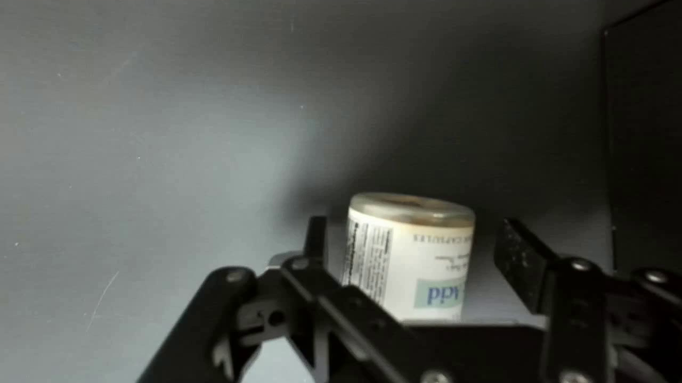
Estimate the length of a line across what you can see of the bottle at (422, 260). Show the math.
Real size ~ 4.6 cm
Endpoints: (346, 249), (468, 267)
Size in pixels = sqrt((468 - 346)**2 + (267 - 249)**2) = 123 px
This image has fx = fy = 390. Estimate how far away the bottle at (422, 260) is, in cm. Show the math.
Distance from the camera = focal length * real size / size in pixels = 390 * 4.6 / 123 = 14.6 cm
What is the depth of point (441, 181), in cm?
18.0
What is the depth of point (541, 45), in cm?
17.0
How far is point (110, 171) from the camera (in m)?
0.20
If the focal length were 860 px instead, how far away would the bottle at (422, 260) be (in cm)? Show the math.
Distance from the camera = focal length * real size / size in pixels = 860 * 4.6 / 123 = 32.2 cm
